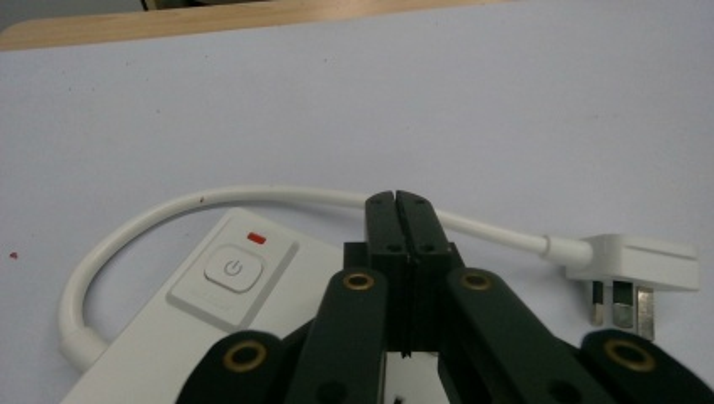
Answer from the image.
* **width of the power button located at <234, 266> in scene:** 1.9 centimeters
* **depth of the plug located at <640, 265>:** 13.3 centimeters
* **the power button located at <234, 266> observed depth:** 12.3 centimeters
